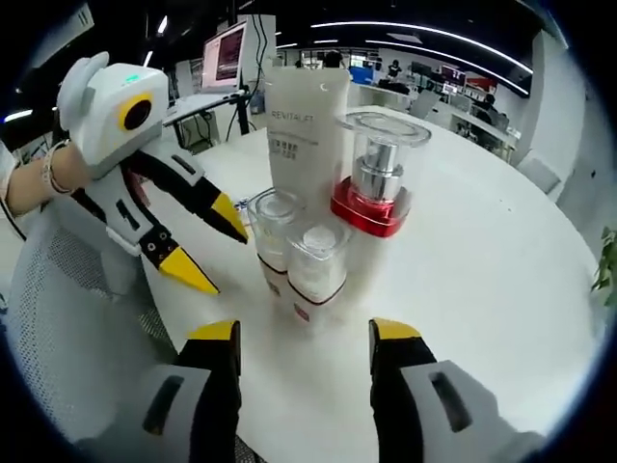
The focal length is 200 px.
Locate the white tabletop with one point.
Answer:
(501, 241)

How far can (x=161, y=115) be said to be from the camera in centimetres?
10.5

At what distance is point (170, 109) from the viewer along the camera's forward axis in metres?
0.481

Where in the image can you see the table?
[483,289]

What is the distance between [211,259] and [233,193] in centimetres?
13.8

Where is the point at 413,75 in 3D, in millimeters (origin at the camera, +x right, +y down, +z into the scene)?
(2579, -3751, 3298)

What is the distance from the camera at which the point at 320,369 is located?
5.73 inches

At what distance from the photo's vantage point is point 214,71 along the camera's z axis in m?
0.494

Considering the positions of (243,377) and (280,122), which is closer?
(280,122)

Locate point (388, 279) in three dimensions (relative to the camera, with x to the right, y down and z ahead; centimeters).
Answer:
(9.1, 5.2, 20.8)

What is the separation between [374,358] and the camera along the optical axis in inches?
3.04

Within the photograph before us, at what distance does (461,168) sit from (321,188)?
537 mm

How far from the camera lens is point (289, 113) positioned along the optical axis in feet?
0.313

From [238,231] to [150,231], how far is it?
7.4cm

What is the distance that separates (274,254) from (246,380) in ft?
0.405

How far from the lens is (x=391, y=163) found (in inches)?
3.00

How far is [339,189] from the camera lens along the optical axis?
3.95 inches

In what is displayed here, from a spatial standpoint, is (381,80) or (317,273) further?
(381,80)

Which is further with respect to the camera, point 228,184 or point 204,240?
point 228,184
